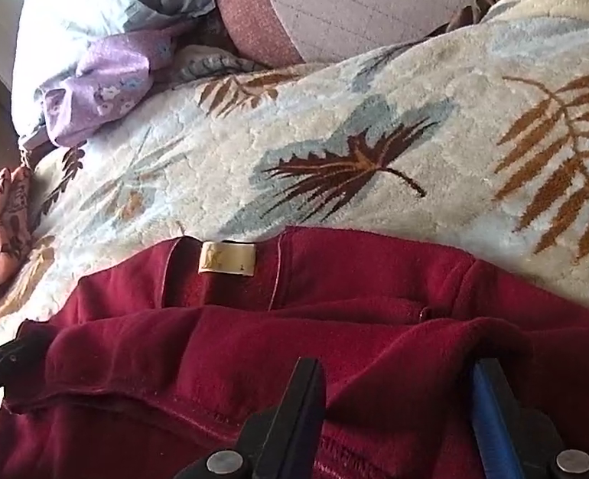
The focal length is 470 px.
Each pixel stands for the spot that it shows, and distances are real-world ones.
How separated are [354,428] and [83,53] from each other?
636mm

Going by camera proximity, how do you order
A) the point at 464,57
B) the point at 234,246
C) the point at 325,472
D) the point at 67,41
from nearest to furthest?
the point at 325,472 → the point at 234,246 → the point at 464,57 → the point at 67,41

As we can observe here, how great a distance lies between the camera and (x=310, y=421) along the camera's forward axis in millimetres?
97

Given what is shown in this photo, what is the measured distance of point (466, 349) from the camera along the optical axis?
0.389 ft

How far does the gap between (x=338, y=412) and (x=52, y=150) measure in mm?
731

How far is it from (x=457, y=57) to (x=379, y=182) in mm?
128

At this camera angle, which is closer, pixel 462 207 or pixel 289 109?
pixel 462 207

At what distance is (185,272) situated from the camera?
30.7cm

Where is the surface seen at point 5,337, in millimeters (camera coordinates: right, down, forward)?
(-336, 104, 459)

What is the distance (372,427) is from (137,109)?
1.731 feet

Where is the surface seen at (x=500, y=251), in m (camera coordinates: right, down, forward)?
(0.094, 0.005, 0.202)

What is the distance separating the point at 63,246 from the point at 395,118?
383mm

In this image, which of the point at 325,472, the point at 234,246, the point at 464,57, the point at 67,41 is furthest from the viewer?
the point at 67,41

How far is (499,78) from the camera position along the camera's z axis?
0.280 m

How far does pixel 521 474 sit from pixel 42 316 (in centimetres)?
46.2

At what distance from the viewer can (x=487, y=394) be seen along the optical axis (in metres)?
0.095

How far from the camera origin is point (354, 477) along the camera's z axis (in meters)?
0.114

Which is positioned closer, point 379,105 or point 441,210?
point 441,210

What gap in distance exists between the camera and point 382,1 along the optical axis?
0.395 metres

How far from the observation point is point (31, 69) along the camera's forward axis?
27.79 inches

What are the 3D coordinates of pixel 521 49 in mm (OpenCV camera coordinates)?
(154, -137, 286)

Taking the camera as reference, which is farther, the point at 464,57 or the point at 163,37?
the point at 163,37

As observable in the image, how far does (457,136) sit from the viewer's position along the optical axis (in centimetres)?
26.7
